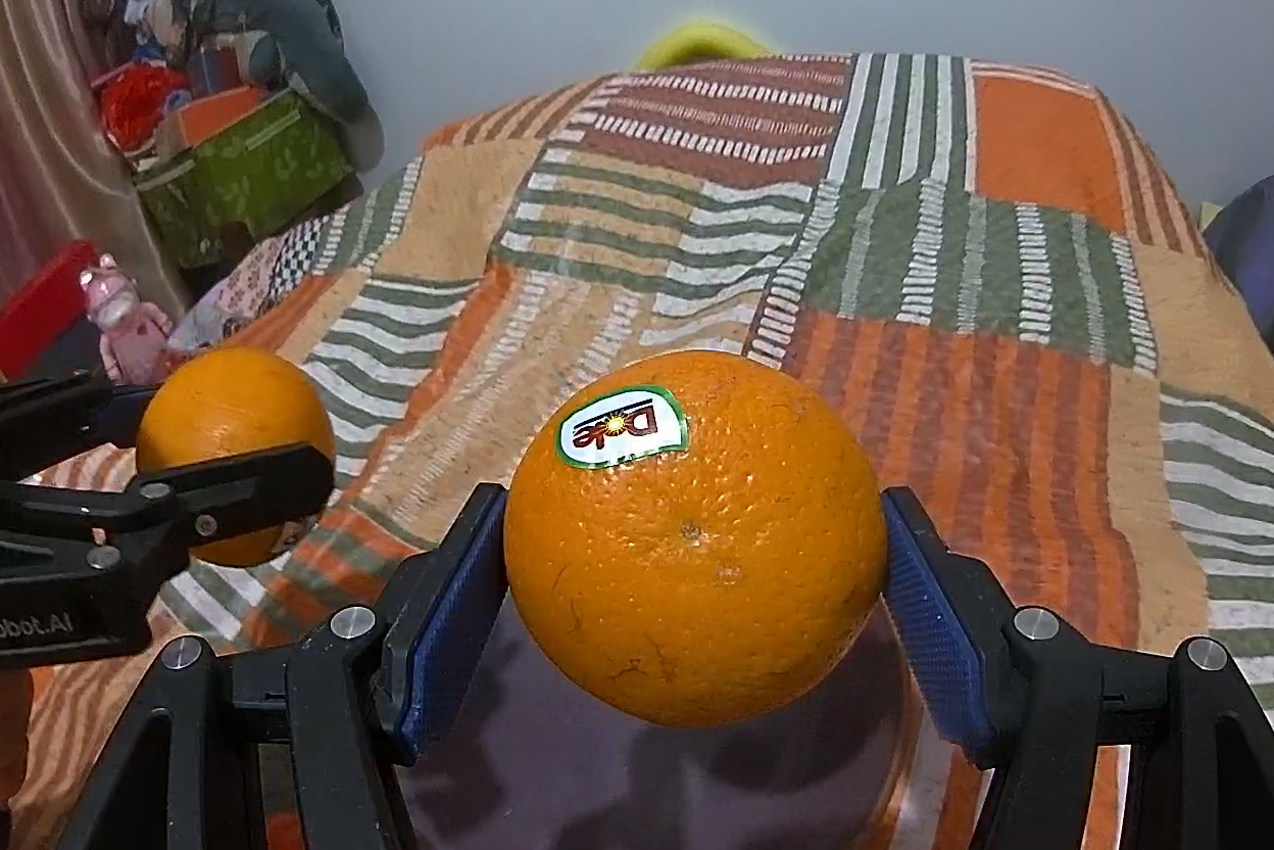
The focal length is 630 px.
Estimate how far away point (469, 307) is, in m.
0.376
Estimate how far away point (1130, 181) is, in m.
0.369
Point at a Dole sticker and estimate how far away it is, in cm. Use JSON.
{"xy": [631, 423], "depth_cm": 9.6}
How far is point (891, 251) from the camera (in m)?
0.339
